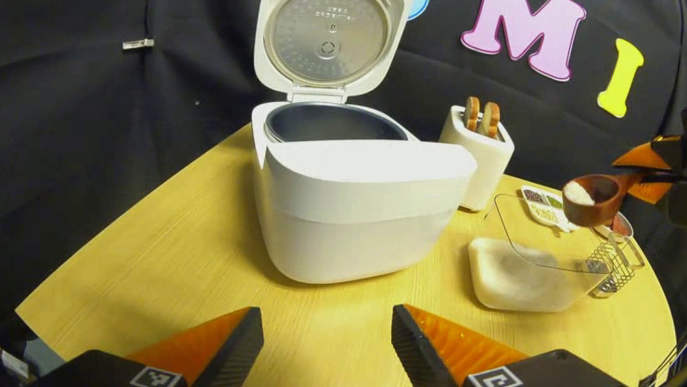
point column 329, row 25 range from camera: 39 cm
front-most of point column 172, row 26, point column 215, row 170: point column 215, row 170
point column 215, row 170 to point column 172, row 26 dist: 55 cm
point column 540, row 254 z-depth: 42 cm
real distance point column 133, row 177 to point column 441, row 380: 98 cm
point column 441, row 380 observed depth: 8 cm
